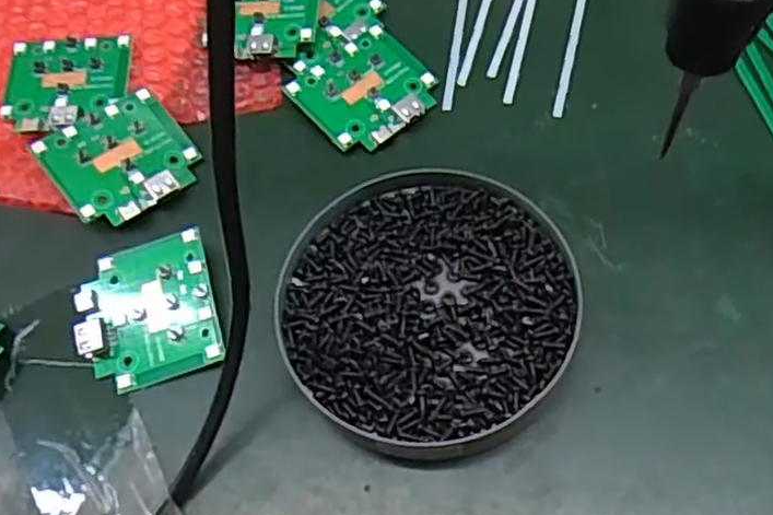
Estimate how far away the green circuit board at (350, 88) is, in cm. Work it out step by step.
Opposite edges: (319, 35), (408, 125)
Actual size ~ 6.0 cm
Size in the image = sqrt((408 - 319)**2 + (125 - 35)**2) = 127 px
Focal length ~ 750 px
Distance = focal length * actual size / size in the image = 750 * 6.0 / 127 = 35.4 cm
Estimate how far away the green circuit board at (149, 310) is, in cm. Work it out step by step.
Opposite edges: (74, 339), (214, 291)
Actual size ~ 6.0 cm
Size in the image = sqrt((214 - 74)**2 + (339 - 291)**2) = 148 px
Distance = focal length * actual size / size in the image = 750 * 6.0 / 148 = 30.4 cm
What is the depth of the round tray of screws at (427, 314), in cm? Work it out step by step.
Opposite edges: (273, 310), (581, 310)
Actual size ~ 12.0 cm
Size in the image = 581 - 273 = 308 px
Distance = focal length * actual size / size in the image = 750 * 12.0 / 308 = 29.2 cm
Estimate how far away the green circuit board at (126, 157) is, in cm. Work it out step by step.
Opposite edges: (59, 192), (178, 123)
Actual size ~ 6.1 cm
Size in the image = sqrt((178 - 59)**2 + (192 - 123)**2) = 138 px
Distance = focal length * actual size / size in the image = 750 * 6.1 / 138 = 33.2 cm
